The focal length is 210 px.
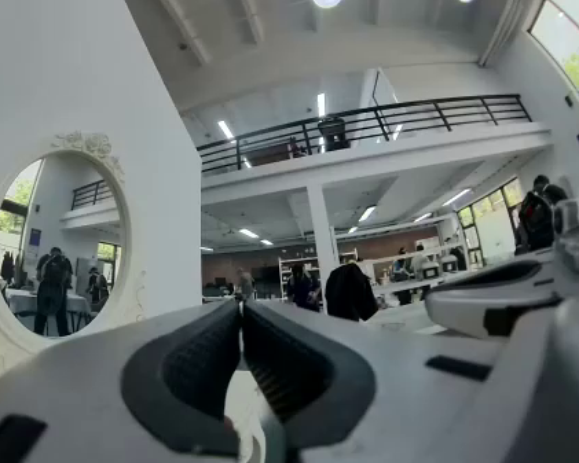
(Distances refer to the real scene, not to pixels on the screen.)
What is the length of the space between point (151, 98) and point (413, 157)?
3849 millimetres

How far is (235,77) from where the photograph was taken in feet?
12.42

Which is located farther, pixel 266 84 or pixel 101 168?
pixel 266 84

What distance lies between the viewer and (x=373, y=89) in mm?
4685

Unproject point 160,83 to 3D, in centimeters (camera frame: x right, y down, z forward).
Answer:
(-76.7, -91.8, 90.6)

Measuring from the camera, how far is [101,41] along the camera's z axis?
396 millimetres

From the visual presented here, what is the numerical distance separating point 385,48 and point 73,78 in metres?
5.93

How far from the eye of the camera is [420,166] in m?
3.26

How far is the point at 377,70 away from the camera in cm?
420.5

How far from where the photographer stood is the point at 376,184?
3.83m

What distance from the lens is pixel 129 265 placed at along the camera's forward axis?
0.62m

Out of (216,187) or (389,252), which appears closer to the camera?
(216,187)

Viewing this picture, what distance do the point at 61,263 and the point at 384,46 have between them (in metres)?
6.30

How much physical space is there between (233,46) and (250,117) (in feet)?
6.10

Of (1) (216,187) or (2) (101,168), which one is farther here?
(1) (216,187)

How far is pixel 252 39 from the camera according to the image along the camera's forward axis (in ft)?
11.21

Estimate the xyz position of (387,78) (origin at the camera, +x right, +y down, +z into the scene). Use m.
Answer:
(2.532, -3.464, 4.119)

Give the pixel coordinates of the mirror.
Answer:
[50,257]
